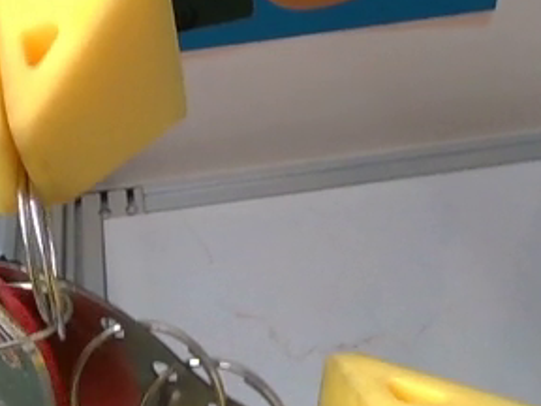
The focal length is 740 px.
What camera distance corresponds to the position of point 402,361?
2.110ft

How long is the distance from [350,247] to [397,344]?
0.117 metres

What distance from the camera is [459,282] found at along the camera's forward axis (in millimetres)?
708

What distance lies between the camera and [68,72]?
0.280 ft

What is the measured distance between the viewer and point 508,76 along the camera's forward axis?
897 millimetres

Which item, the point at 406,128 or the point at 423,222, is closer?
the point at 423,222

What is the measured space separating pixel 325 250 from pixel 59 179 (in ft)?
2.145

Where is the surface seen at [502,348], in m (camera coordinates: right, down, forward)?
(0.184, 0.116, 0.656)

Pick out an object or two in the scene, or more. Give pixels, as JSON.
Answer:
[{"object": "keyring", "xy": [32, 237]}]

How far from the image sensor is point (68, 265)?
2.371 ft

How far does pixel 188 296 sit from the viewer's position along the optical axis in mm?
692

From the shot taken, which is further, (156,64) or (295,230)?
(295,230)

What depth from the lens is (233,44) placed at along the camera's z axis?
0.784 m

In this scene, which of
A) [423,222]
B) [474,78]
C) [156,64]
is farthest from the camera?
[474,78]

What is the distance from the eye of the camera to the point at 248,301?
0.688 meters

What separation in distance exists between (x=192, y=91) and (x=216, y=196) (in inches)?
4.76

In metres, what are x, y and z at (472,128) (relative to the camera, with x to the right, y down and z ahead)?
(0.239, -0.092, 0.939)

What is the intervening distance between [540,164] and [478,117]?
11.5 centimetres
